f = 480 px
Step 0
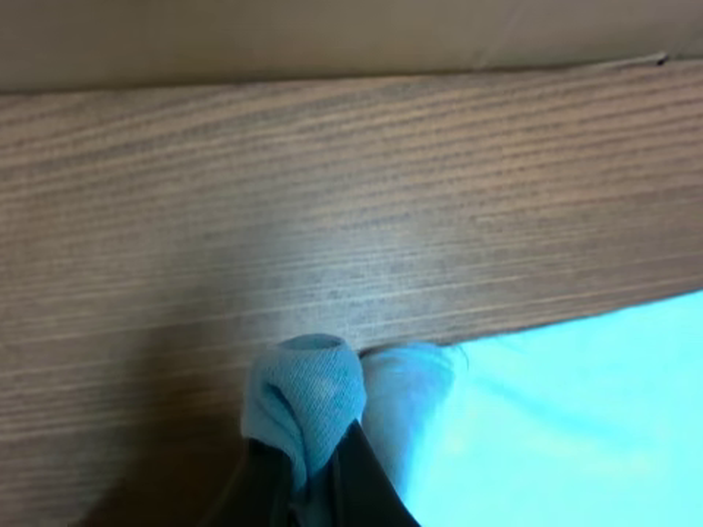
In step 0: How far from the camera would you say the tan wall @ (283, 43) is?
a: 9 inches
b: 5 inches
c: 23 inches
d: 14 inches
a
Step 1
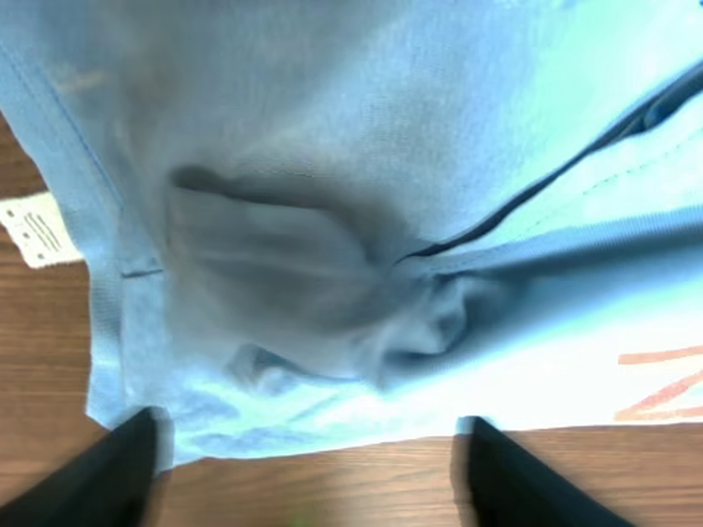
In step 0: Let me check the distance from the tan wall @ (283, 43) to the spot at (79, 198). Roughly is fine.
5 inches
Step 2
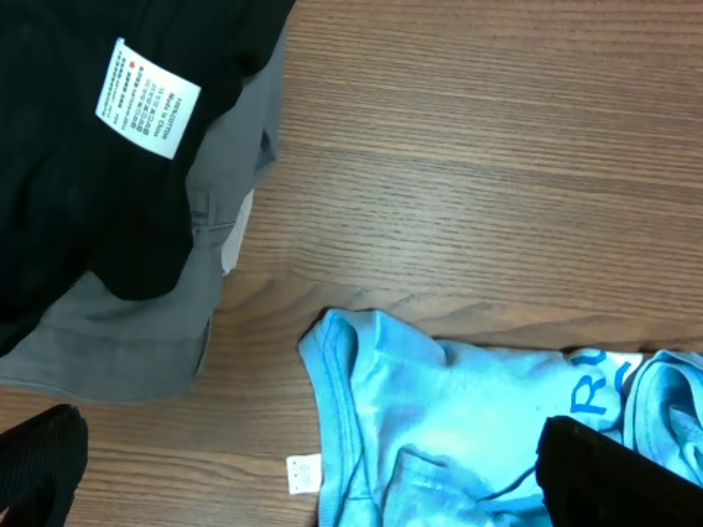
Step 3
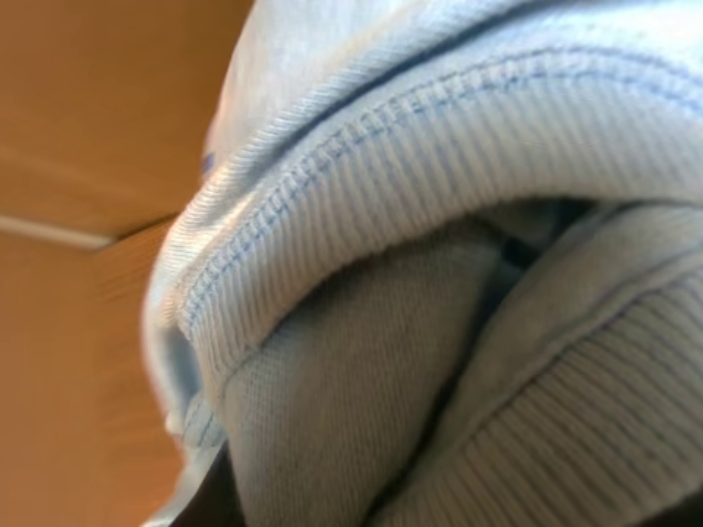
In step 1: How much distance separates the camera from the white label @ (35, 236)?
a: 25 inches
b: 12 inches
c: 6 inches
c
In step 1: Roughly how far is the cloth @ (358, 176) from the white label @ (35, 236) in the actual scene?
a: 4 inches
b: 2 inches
a
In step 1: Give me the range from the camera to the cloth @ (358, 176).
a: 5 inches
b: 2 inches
a
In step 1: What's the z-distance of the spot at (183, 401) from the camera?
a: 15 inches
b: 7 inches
b
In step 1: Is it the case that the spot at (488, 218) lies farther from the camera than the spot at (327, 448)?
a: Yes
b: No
b
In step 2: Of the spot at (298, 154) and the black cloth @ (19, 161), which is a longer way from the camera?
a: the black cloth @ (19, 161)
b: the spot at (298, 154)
b
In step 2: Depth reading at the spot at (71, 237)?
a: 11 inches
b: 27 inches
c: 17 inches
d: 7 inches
d
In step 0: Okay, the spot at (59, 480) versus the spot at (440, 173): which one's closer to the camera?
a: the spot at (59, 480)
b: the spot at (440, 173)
a
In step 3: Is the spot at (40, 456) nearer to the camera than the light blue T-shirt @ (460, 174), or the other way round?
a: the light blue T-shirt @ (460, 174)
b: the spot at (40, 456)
a
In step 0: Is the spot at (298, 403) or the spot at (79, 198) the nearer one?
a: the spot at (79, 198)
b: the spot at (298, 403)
b
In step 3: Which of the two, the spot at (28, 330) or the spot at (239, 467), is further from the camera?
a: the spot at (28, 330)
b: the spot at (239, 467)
a
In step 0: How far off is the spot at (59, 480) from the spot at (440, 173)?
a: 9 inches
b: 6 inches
a
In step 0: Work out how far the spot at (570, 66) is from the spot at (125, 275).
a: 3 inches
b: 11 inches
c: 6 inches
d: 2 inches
b
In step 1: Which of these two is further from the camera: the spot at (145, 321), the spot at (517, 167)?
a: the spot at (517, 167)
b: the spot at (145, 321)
b
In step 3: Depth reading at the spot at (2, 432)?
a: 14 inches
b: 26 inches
a
